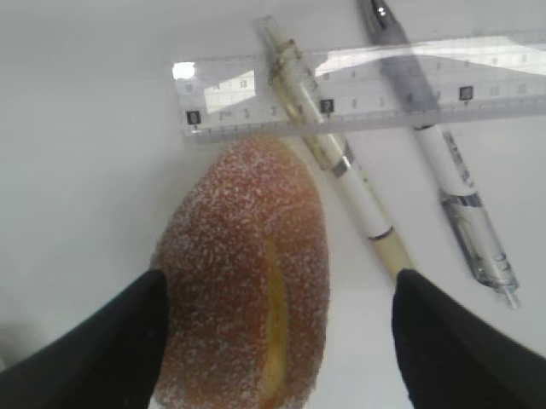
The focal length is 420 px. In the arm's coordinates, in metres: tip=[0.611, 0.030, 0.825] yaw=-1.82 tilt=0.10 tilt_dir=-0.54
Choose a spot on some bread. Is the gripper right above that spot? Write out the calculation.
Bread: at (248, 282)
Going straight down, the gripper lands at: (281, 301)
Error right in the image ≈ -0.009 m
Error up in the image ≈ 0.009 m
Image right, in the arm's axes = (cos(yaw), sin(yaw)) = (cos(-1.82), sin(-1.82)) = (-0.247, -0.969)
Image up, in the arm's axes = (-sin(yaw), cos(yaw)) = (0.969, -0.247)
Move = error right * image right + error up * image up = -0.009 * (-0.247, -0.969) + 0.009 * (0.969, -0.247) = (0.011, 0.006) m
Goal = tip + move = (0.611, 0.030) + (0.011, 0.006) = (0.622, 0.036) m
Length of the move = sqrt(0.011^2 + 0.006^2) = 0.013 m
Lined up (within 0.02 m)? 0.013 < 0.02, so yes
